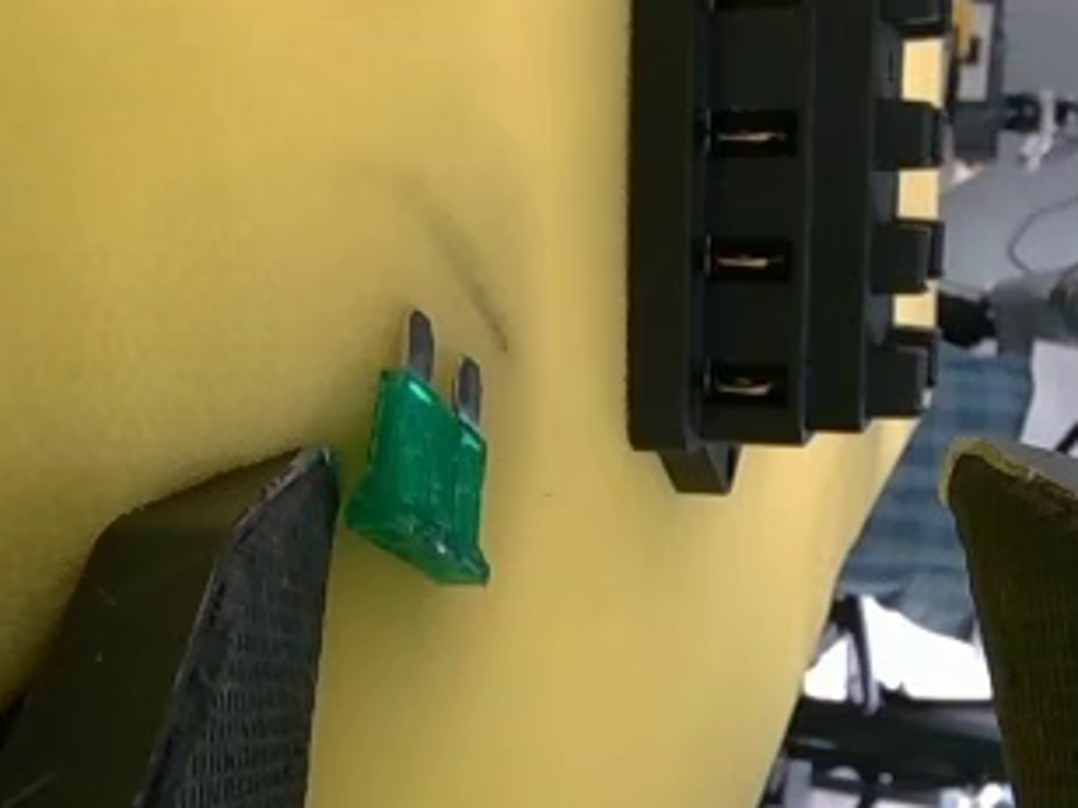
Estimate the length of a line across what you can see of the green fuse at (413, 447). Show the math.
Physical size ≈ 2.1 cm
Endpoints: (410, 313), (417, 571)
Apparent size = √((417 - 410)² + (571 - 313)²) = 258 px
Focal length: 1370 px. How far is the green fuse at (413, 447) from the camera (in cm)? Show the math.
Distance = focal length · physical size / apparent size = 1370 · 2.1 / 258 = 11.2 cm
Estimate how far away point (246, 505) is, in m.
0.079
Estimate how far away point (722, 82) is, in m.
0.168
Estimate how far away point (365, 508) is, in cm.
10.6
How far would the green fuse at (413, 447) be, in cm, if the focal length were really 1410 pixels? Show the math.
Distance = focal length · physical size / apparent size = 1410 · 2.1 / 258 = 11.5 cm
